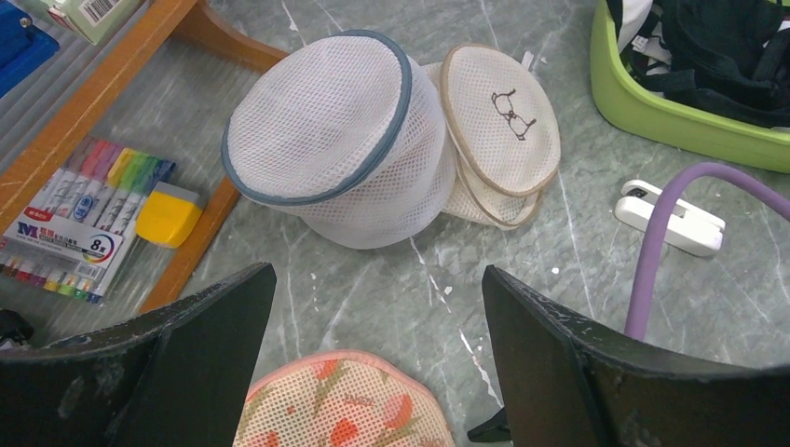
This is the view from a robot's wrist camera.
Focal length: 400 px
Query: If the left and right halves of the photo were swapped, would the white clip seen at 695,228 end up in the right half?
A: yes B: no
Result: B
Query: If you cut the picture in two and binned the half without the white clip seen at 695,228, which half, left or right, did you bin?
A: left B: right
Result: A
